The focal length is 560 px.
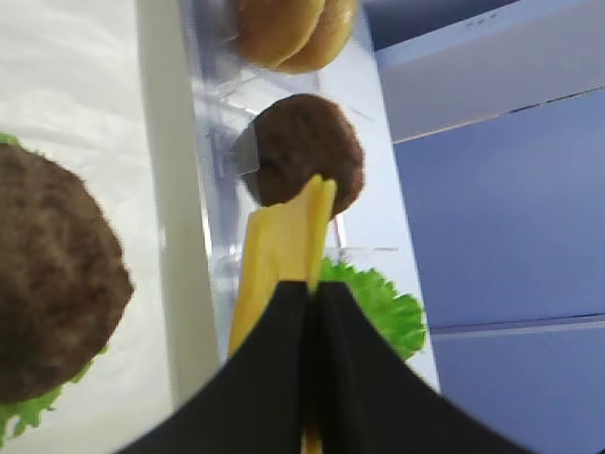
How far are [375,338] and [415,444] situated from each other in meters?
0.030

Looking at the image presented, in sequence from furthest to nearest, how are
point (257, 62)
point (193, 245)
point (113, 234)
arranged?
point (257, 62) > point (193, 245) > point (113, 234)

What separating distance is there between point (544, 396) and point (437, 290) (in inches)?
10.69

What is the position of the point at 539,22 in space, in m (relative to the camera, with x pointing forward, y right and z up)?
(0.663, 0.287, 0.248)

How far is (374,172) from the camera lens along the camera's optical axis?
0.620 metres

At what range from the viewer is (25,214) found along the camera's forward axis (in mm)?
199

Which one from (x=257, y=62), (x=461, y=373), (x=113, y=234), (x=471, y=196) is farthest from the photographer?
(x=461, y=373)

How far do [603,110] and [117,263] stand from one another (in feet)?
3.099

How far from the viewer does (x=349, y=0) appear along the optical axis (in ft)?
1.276

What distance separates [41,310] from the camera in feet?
0.645

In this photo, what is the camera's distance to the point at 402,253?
0.641 meters

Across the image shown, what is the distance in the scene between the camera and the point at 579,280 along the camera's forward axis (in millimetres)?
1009

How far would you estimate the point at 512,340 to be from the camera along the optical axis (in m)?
1.090

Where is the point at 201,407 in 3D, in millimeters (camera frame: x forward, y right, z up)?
(73, -13, -23)

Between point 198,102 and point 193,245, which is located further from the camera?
point 198,102

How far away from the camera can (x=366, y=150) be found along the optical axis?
2.015 ft

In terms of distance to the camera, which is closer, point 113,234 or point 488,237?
point 113,234

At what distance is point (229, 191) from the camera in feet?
1.228

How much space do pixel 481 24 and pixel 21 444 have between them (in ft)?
2.146

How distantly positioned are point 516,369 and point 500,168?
38.9 centimetres

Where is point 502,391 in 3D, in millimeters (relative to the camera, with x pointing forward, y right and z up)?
(1117, 391, -321)

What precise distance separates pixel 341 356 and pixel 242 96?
1.135ft
